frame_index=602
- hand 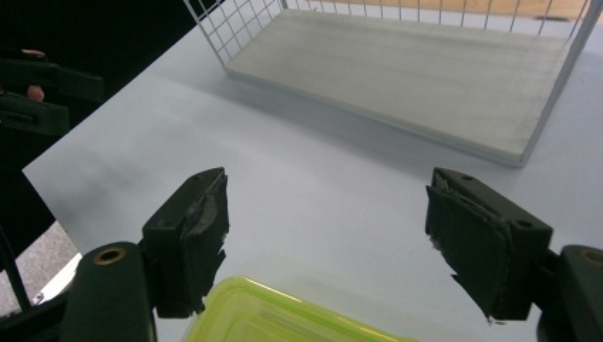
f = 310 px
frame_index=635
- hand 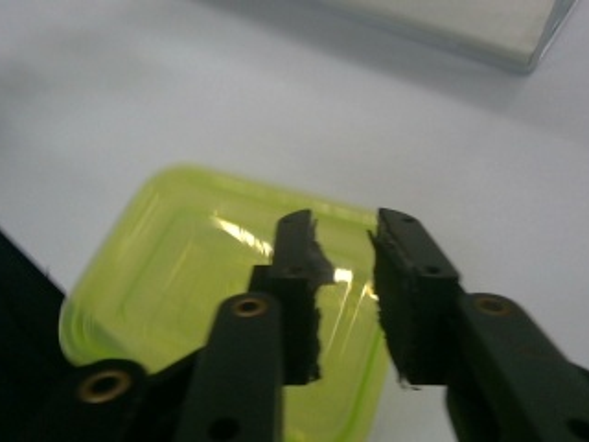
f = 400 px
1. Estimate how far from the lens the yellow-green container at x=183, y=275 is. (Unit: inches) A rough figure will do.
10
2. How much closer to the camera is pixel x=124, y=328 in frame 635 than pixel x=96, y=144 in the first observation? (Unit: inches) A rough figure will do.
9
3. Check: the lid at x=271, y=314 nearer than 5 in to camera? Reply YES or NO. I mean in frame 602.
NO.
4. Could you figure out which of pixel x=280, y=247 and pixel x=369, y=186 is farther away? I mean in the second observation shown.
pixel x=369, y=186
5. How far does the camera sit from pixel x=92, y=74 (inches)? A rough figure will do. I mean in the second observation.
14
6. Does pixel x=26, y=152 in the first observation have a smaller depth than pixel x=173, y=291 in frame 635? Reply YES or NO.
NO.
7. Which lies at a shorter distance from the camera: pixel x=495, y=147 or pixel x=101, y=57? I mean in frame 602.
pixel x=495, y=147
